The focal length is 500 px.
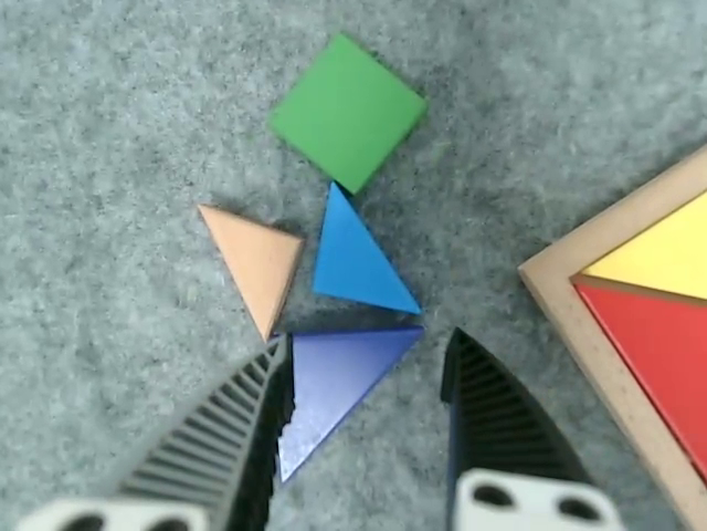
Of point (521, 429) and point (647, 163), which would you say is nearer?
point (521, 429)

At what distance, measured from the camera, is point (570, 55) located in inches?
5.46

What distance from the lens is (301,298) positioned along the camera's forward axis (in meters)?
0.147

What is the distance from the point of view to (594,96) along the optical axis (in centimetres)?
13.9

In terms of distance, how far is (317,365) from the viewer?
0.453 feet

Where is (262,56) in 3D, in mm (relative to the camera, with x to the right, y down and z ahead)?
(-23, -59, 147)

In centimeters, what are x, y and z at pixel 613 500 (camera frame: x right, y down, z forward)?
(7.5, 6.7, 14.0)

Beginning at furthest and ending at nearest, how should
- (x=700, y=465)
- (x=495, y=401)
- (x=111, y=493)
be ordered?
(x=700, y=465)
(x=495, y=401)
(x=111, y=493)

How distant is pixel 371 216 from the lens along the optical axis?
145 mm

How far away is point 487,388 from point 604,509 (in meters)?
0.033

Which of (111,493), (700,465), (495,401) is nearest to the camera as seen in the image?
(111,493)

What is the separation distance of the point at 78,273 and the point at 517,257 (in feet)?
0.429

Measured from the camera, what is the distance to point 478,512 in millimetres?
70

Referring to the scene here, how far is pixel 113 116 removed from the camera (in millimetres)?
152

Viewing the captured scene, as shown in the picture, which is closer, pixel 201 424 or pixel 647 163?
pixel 201 424

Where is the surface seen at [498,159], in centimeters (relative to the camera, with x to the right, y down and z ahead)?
(4.4, -2.8, 14.1)

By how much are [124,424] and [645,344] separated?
15.1 cm

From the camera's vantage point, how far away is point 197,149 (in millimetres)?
150

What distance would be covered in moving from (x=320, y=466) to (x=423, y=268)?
2.59 inches

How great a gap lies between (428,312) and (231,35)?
3.90 inches

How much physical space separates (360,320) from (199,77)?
86 mm

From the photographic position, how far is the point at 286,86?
146 mm

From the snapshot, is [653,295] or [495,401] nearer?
[495,401]
